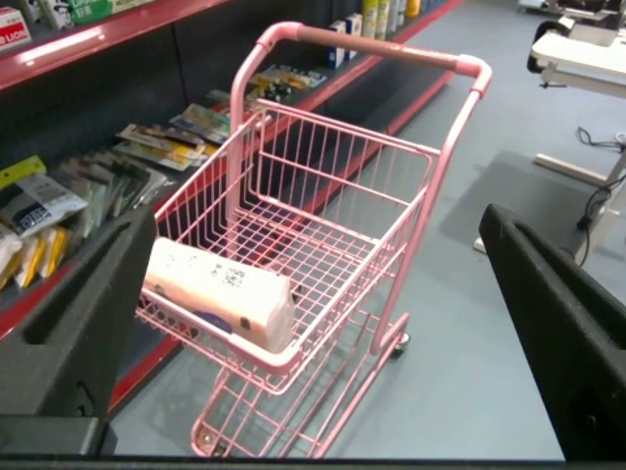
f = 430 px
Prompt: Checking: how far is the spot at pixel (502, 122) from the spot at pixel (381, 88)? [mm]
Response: 733mm

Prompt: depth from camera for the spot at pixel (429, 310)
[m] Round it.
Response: 1.51m

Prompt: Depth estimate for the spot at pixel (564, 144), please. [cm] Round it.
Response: 228cm

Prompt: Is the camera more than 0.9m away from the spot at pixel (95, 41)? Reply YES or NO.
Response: NO

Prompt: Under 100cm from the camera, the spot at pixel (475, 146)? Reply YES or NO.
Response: NO

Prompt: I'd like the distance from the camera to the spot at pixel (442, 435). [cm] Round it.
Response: 120cm

